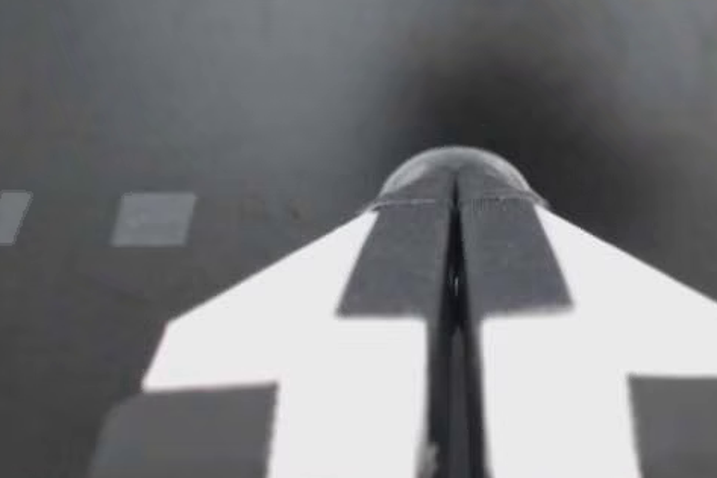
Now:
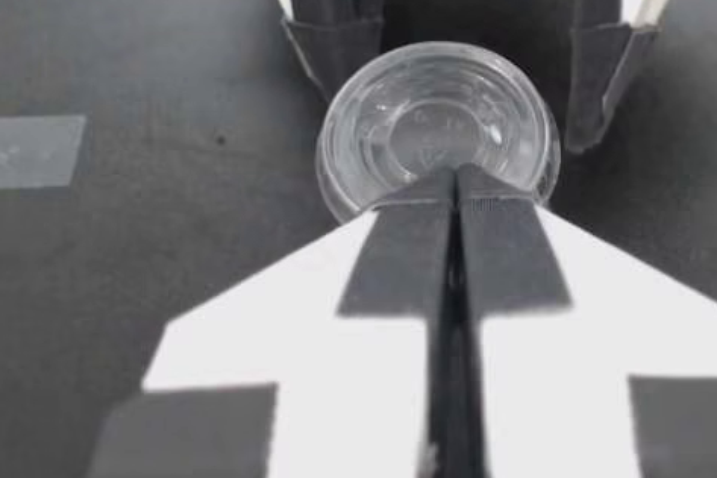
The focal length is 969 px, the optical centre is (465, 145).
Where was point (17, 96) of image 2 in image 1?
[142, 178]
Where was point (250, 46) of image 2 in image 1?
[317, 145]
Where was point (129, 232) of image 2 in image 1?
[228, 280]
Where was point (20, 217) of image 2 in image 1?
[146, 267]
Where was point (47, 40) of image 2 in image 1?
[164, 136]
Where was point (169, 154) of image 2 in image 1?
[257, 223]
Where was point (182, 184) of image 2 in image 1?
[267, 246]
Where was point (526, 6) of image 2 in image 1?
[524, 121]
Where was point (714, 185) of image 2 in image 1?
[659, 257]
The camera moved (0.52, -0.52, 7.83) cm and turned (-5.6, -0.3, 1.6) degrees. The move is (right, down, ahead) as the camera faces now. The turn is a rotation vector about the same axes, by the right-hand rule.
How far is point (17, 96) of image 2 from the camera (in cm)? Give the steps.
Match in image 1: (142, 178)
Lens distortion: small
Corrected for the turn = (142, 178) rotated by (5.6, 0.3, -1.6) degrees = (147, 92)
Shift in x = 147 - 17 = 130 px
Pixels from centre = 147 - 465 = -318 px
Depth = (focal length * move right - pixels from centre * move ahead) / shift = (969 * 0.52 - (-318) * 7.83) / 130 = (503.88 - (-2489.94)) / 130 = 2993.82 / 130 = 23.0 cm
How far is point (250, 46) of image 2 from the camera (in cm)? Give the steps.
Match in image 1: (317, 145)
Lens distortion: small
Corrected for the turn = (317, 145) rotated by (5.6, 0.3, -1.6) degrees = (320, 54)
Shift in x = 320 - 250 = 70 px
Pixels from centre = 320 - 465 = -145 px
Depth = (focal length * move right - pixels from centre * move ahead) / shift = (969 * 0.52 - (-145) * 7.83) / 70 = (503.88 - (-1135.35)) / 70 = 1639.23 / 70 = 23.4 cm
